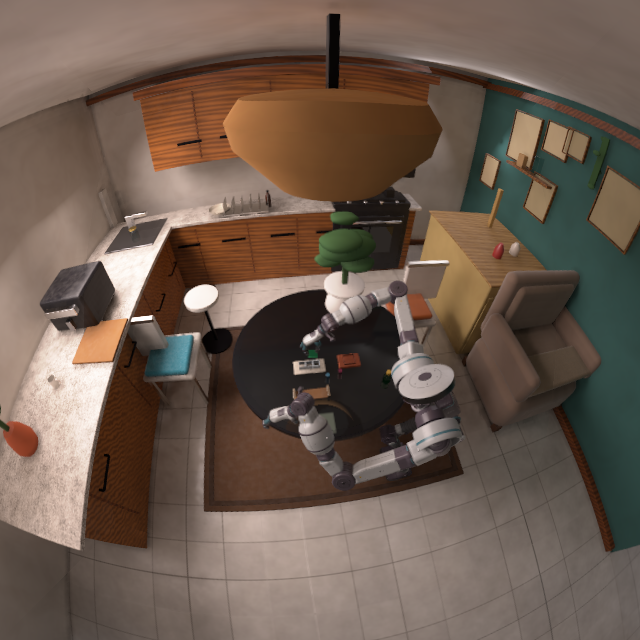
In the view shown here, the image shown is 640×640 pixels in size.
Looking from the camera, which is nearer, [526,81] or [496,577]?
[496,577]

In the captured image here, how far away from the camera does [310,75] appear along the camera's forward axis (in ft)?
7.097

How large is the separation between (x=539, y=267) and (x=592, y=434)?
1.749 meters

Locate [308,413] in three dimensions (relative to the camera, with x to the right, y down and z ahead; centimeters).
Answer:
(-4.9, 39.8, 124.0)

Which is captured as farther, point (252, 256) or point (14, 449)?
point (252, 256)

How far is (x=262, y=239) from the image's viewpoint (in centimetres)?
330.3

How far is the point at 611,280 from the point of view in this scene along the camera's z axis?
1.673 meters

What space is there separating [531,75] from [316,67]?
1.839 metres

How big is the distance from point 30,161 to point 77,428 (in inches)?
89.78

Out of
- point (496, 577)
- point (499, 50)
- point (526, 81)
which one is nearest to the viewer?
point (499, 50)

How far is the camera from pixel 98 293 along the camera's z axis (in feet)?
6.243

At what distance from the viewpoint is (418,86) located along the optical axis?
90.22 inches

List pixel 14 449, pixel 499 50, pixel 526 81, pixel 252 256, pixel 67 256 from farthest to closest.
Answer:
1. pixel 252 256
2. pixel 67 256
3. pixel 526 81
4. pixel 14 449
5. pixel 499 50

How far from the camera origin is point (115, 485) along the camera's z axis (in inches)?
58.99

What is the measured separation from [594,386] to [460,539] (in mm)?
1813

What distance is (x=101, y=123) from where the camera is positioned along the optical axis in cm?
234.9

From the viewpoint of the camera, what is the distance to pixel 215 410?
2467 mm

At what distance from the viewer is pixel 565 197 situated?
2030mm

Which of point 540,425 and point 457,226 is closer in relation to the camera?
point 540,425

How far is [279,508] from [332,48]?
2.640 metres

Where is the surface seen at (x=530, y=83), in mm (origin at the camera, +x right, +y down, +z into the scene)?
(1914, -2151, 1644)

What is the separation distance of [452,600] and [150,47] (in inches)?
153.26

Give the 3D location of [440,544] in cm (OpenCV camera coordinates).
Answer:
(90.2, 168.1, 168.7)
